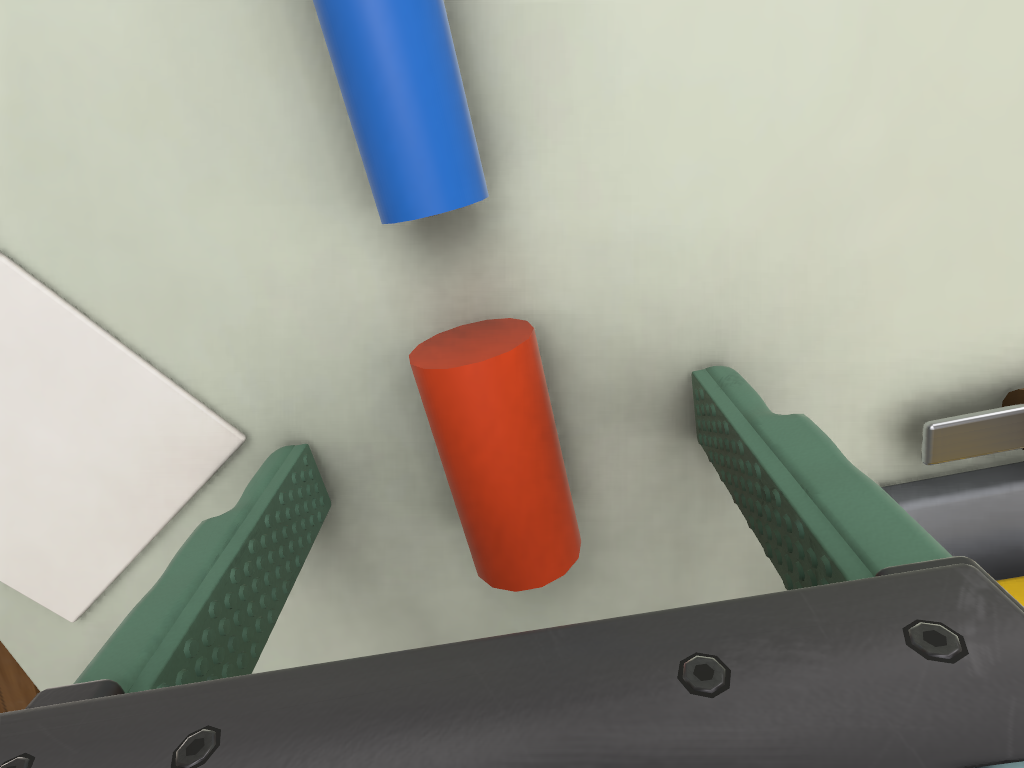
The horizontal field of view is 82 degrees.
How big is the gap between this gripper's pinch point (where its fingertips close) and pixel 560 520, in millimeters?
28

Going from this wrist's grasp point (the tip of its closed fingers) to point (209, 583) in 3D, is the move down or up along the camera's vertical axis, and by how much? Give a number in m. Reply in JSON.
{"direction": "down", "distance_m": 0.021}

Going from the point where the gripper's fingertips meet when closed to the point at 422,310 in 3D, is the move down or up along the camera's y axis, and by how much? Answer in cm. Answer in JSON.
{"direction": "up", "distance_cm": 3.2}

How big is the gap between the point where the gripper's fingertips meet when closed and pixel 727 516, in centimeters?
6.7

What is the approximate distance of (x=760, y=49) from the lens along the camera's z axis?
0.382ft

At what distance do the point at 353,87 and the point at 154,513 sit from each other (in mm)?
126

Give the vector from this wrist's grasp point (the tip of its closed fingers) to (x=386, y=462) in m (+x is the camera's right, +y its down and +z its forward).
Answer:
(-0.031, 0.006, 0.003)

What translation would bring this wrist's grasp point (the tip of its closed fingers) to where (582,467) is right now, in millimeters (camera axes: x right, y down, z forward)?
(21, 8, 4)

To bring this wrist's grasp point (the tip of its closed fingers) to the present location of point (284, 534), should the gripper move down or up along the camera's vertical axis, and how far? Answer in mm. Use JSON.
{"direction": "down", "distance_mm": 19}

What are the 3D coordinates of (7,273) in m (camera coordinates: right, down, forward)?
(-0.115, -0.025, 0.133)

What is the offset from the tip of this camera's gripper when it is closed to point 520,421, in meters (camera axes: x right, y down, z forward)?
(0.004, -0.007, -0.031)

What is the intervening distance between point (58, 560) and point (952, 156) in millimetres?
247

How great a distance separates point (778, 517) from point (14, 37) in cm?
17.1

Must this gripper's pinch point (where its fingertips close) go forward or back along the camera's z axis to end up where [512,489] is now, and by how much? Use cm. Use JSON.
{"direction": "back", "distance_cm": 2.6}

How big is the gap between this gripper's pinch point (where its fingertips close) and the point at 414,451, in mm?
23

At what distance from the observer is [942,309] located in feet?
0.453

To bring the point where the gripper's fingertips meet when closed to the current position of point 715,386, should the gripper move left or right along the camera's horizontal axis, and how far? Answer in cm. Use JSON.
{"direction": "right", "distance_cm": 4.9}

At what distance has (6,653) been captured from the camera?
111.4 centimetres

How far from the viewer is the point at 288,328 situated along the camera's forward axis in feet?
0.459

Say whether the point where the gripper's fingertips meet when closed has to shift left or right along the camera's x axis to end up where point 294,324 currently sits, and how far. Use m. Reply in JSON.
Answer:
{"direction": "left", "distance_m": 0.050}
